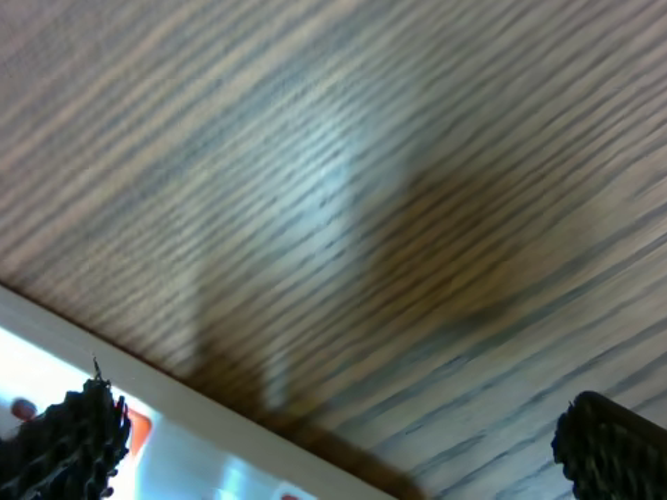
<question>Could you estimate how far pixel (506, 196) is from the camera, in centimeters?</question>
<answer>11.8 cm</answer>
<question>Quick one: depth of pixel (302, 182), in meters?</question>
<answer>0.126 m</answer>
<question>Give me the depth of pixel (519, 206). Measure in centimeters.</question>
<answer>11.8 cm</answer>
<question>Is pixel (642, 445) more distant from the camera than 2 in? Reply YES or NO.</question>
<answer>YES</answer>
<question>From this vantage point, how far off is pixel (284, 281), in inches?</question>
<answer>5.1 in</answer>
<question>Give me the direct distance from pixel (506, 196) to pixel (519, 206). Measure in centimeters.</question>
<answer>0.4 cm</answer>
